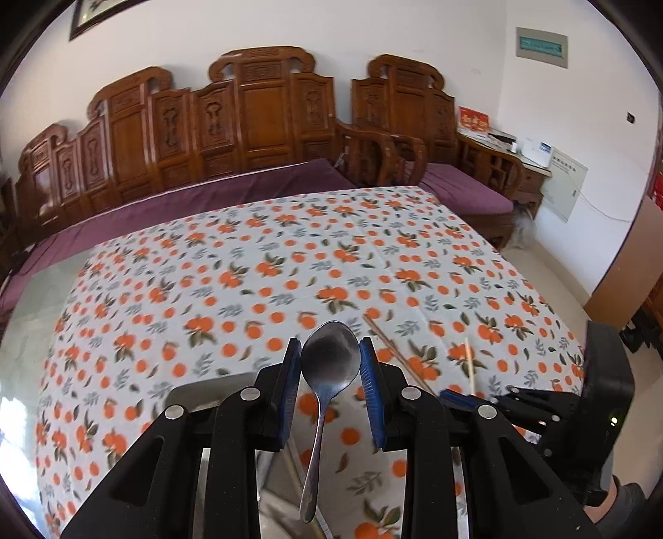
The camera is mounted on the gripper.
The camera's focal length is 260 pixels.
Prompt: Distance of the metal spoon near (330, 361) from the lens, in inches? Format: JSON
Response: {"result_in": 4.9}

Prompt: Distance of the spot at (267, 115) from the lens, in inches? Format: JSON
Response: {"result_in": 39.4}

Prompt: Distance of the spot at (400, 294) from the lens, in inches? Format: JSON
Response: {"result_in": 15.5}

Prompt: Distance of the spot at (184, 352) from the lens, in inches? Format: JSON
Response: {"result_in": 11.7}

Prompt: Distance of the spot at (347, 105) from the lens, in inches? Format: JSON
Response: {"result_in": 44.3}

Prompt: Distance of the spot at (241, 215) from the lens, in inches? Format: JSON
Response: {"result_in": 22.0}

